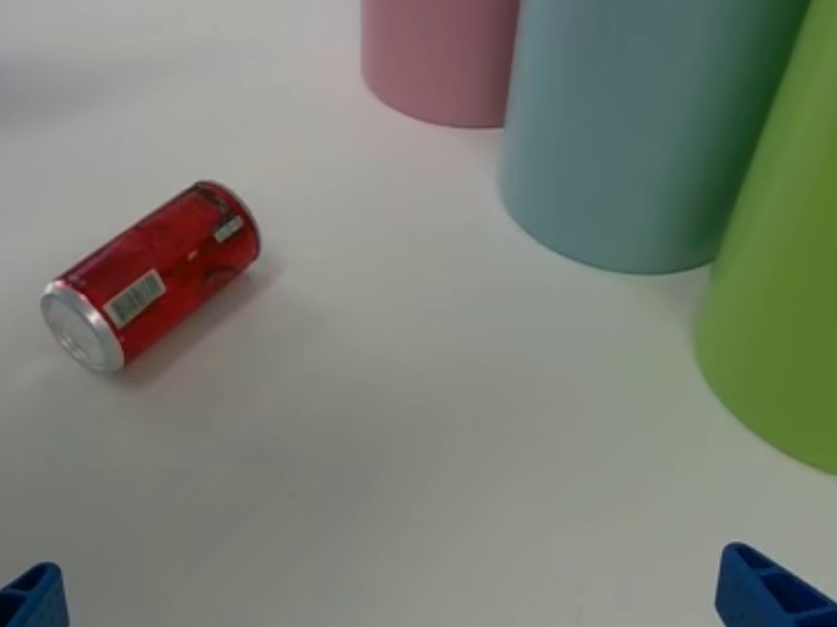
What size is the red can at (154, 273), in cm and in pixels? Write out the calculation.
True span ≈ 11.2 cm
Edges: (63, 343), (245, 206)
Apparent span = √((245 - 63)² + (343 - 206)²) = 228 px
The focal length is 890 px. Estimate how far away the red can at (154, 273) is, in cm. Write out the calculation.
Distance from the camera = focal length × true span / apparent span = 890 × 11.2 / 228 = 43.7 cm
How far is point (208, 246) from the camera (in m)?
0.437
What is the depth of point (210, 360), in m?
0.441
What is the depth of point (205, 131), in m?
0.578
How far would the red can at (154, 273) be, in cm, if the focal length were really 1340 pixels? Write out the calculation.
Distance from the camera = focal length × true span / apparent span = 1340 × 11.2 / 228 = 65.8 cm
